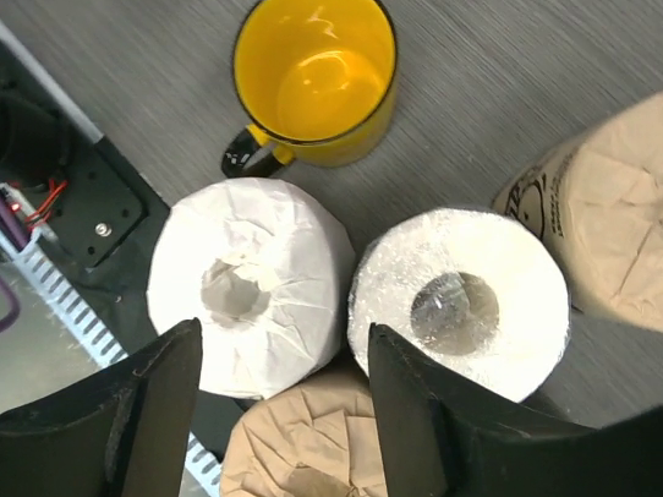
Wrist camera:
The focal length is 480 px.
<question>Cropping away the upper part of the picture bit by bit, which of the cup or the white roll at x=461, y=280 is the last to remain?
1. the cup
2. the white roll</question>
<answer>2.</answer>
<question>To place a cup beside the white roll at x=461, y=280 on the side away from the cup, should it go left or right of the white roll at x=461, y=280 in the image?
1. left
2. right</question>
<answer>2.</answer>
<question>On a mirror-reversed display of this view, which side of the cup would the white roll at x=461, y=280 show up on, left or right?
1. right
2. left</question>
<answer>2.</answer>
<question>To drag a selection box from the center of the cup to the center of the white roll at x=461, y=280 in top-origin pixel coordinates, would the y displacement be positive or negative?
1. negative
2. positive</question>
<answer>2.</answer>
